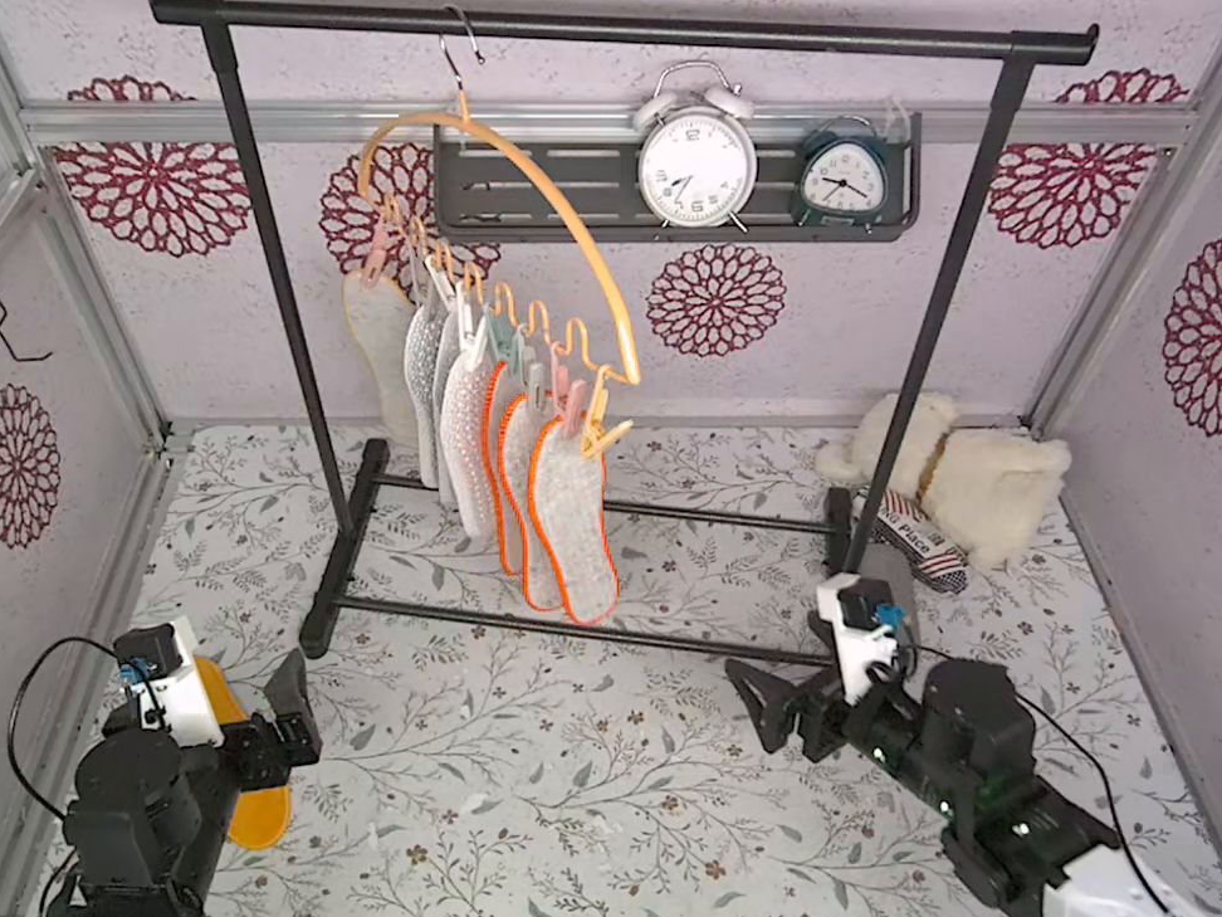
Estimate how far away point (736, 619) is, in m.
1.06
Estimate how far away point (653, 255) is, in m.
1.10
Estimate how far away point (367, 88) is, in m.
0.94
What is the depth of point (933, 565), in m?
1.06
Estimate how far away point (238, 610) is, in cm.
105.3
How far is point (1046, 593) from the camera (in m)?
1.08
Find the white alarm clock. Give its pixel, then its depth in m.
(694, 167), 0.887 m
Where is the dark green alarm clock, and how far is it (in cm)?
(844, 177), 91.7 cm
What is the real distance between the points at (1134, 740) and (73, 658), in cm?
115.7
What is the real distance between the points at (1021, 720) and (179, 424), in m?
1.08
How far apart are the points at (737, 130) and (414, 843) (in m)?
0.74
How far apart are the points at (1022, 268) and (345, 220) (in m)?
0.80
